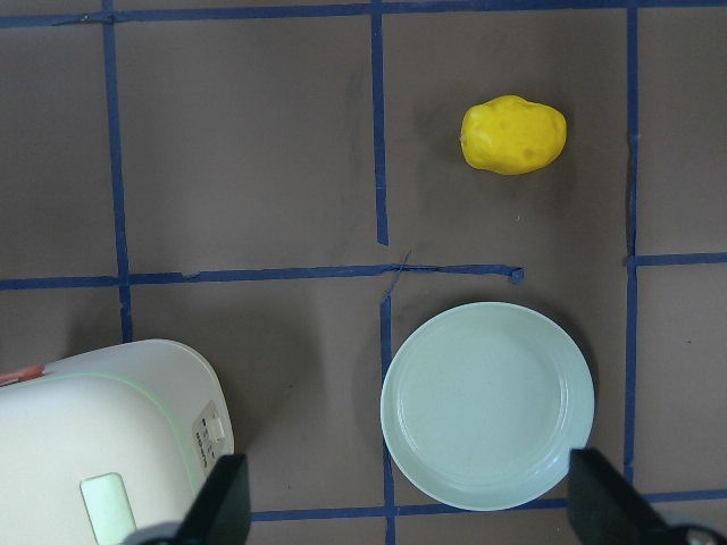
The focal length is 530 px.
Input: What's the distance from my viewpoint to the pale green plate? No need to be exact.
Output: 50 centimeters
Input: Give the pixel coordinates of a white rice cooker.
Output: [125, 421]
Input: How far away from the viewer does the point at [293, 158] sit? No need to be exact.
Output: 49 centimeters
